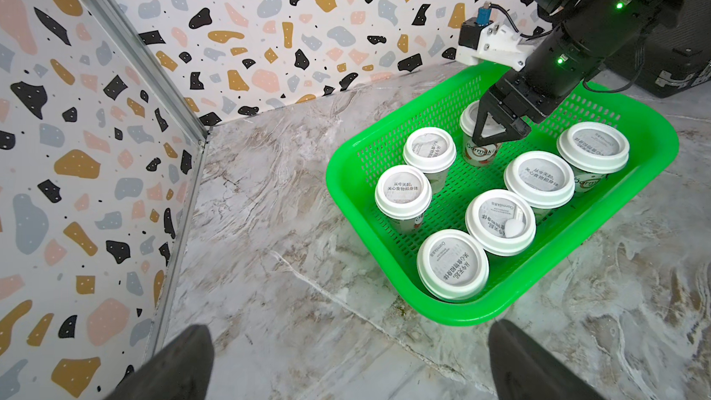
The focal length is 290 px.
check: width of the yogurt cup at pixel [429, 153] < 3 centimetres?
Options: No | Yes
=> No
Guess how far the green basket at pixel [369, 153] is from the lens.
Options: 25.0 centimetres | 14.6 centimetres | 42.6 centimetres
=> 42.6 centimetres
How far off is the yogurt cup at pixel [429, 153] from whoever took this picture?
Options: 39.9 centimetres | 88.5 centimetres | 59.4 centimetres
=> 39.9 centimetres
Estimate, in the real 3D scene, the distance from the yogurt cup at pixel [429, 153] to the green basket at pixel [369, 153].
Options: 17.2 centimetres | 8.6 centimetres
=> 8.6 centimetres
